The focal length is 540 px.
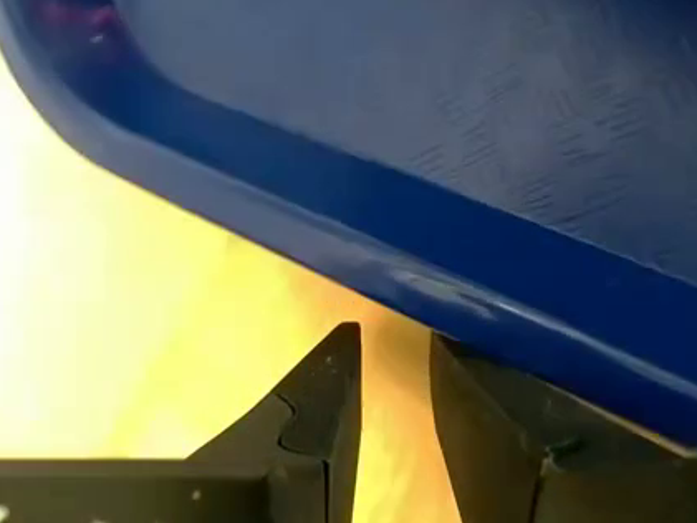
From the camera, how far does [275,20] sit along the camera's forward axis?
122 millimetres

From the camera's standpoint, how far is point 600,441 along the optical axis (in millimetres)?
61

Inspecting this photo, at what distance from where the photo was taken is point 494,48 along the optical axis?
10.7cm

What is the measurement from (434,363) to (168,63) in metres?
0.096

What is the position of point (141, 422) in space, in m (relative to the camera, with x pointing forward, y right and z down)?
(0.137, -0.053, 0.041)

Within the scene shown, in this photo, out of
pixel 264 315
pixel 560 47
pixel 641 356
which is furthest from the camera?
pixel 264 315

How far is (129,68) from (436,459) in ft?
0.378

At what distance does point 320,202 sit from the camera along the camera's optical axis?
101mm

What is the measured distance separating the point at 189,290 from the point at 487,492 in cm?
8.5

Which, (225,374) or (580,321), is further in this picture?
(225,374)

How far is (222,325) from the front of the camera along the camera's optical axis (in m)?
0.128

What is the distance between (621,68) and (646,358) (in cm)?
5.4

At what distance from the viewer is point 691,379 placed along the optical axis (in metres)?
0.081

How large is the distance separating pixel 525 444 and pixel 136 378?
0.349ft

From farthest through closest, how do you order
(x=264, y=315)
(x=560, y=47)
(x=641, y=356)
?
(x=264, y=315)
(x=560, y=47)
(x=641, y=356)

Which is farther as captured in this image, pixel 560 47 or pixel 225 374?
pixel 225 374

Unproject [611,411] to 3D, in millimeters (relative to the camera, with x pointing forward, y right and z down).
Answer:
(84, 41, 24)

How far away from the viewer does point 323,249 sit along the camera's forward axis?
96 mm

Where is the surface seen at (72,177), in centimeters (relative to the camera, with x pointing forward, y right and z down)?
(14.4, -7.5, -2.3)

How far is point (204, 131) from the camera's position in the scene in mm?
116

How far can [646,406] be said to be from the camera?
8.2 cm

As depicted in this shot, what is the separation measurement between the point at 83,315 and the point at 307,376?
0.300 ft

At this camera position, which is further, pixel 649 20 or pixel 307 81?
pixel 307 81
